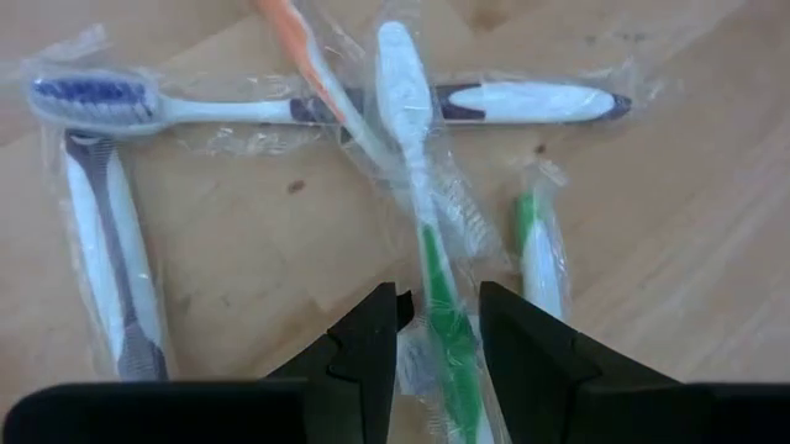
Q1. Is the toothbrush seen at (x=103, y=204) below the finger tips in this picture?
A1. no

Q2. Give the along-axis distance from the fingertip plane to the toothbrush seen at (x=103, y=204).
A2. about 1.1 centimeters

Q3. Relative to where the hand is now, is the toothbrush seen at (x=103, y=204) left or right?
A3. left

